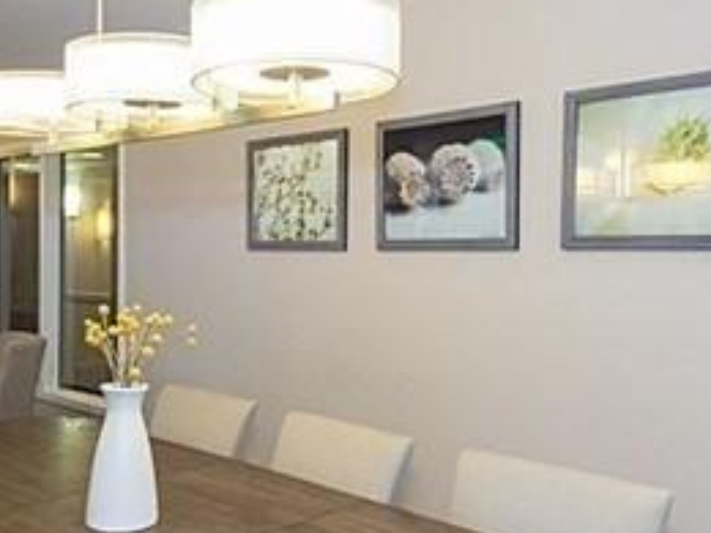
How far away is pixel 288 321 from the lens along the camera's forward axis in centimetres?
349

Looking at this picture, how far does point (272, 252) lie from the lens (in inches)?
141

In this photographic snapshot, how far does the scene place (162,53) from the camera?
1796 mm

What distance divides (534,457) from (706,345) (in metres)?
0.63

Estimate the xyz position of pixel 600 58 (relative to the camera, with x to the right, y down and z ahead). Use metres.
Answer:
(0.69, -0.59, 2.60)

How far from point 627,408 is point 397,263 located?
0.95 m

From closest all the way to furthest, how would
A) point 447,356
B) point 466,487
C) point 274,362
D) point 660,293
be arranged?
point 466,487 < point 660,293 < point 447,356 < point 274,362

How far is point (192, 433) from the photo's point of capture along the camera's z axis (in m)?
2.75

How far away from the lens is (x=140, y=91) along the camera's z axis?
5.86 ft

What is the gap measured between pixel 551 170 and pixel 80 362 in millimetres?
3252

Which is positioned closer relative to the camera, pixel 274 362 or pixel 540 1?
pixel 540 1

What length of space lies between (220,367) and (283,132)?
1.07 metres

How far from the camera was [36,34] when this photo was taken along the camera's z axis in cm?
406

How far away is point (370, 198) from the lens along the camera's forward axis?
3.21m

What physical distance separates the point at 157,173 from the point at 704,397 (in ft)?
8.93

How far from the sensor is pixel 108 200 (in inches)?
183

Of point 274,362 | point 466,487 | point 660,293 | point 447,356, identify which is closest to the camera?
point 466,487

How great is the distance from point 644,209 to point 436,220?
72cm

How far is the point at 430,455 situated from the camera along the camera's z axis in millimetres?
2974

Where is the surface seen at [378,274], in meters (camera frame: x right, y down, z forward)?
(0.08, 0.03, 3.17)

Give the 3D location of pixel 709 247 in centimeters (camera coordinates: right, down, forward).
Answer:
(91, -4, 237)

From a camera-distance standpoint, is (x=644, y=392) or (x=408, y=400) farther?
(x=408, y=400)

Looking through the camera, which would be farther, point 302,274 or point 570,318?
point 302,274
